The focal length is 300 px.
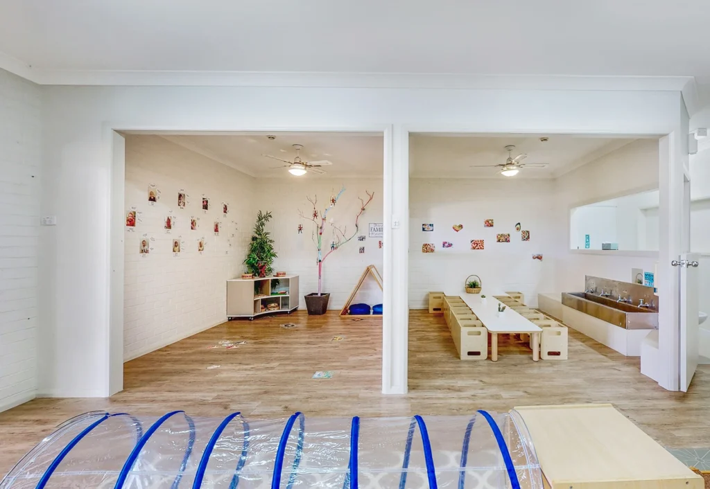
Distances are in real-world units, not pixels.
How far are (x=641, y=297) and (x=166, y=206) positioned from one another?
6.16m

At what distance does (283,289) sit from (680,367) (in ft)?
17.0

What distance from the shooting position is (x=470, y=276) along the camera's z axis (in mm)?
6008

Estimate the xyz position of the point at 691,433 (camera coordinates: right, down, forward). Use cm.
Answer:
(220, 124, 200)

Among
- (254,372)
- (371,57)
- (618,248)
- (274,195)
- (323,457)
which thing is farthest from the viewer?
(274,195)

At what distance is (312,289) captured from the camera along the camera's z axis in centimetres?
596

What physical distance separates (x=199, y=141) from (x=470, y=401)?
14.5ft

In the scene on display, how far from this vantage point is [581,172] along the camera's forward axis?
199 inches

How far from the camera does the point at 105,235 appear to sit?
255cm

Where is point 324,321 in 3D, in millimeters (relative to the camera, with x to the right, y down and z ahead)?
(-497, 1274, 5023)

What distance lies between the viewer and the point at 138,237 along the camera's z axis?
353 centimetres

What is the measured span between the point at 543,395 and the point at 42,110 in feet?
15.7

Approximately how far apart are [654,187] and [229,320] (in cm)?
611

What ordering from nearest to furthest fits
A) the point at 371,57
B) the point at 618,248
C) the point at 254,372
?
the point at 371,57
the point at 254,372
the point at 618,248

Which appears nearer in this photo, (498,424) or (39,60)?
(498,424)

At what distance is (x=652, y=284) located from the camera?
3.75 meters

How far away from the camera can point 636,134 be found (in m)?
2.62

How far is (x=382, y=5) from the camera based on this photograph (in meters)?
1.86

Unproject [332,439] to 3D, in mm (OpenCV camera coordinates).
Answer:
(-76, 656, 1024)

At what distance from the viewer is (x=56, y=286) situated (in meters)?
2.53

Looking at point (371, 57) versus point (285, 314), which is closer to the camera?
point (371, 57)

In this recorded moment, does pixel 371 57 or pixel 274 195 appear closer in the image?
pixel 371 57

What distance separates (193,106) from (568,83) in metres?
3.20
